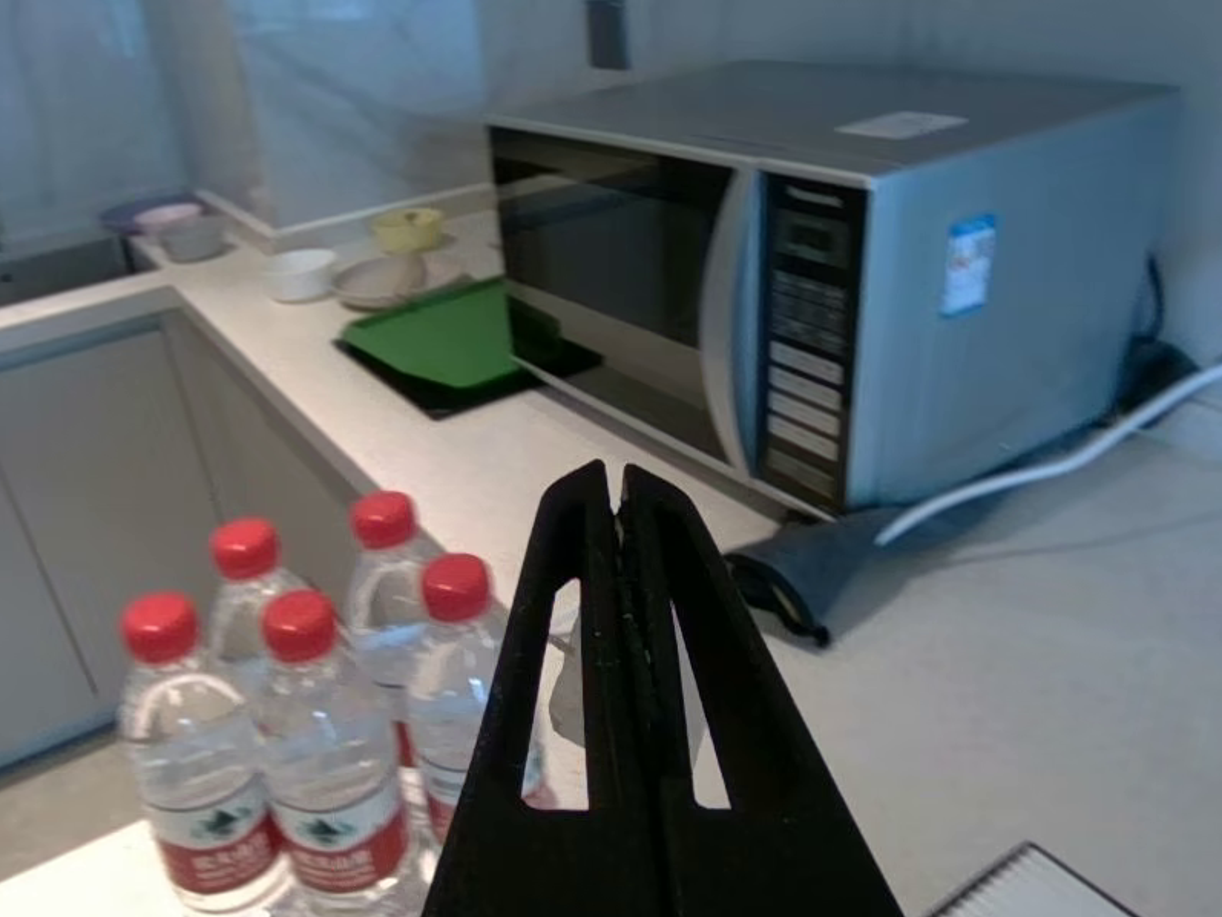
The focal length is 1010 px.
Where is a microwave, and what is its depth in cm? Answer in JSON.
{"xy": [824, 246], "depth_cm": 63.3}
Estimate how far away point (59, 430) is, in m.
1.401
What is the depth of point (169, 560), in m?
1.561
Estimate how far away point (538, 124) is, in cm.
83.1
